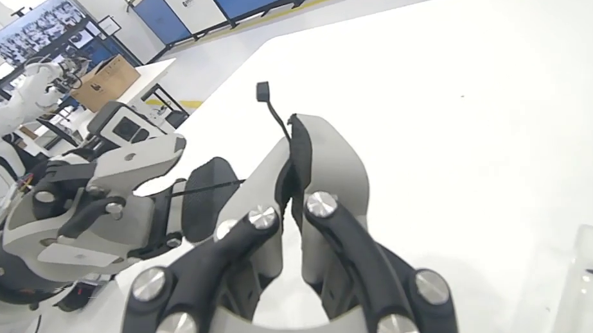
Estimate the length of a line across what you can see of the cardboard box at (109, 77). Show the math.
True size ≈ 33.9 cm
Endpoints: (83, 105), (126, 60)
Size in pixels = √((126 - 83)² + (105 - 60)²) = 62 px
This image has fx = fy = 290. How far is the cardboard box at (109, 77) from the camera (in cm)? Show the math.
Distance = focal length × true size / size in pixels = 290 × 33.9 / 62 = 158.6 cm
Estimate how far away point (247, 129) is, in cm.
47.5
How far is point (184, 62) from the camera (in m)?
3.568
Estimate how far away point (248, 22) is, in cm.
329.5
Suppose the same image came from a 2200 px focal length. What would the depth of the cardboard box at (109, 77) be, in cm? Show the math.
Distance = focal length × true size / size in pixels = 2200 × 33.9 / 62 = 1202.9 cm
